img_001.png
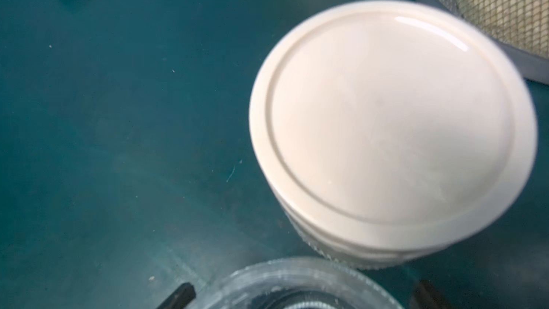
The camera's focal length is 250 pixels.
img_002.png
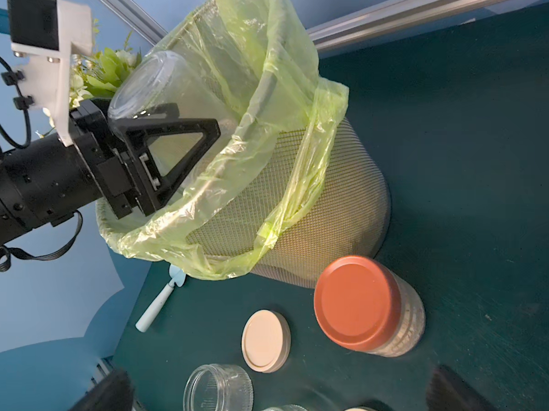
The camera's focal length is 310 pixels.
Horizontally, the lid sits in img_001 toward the right.
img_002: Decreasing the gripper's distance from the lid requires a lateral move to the right.
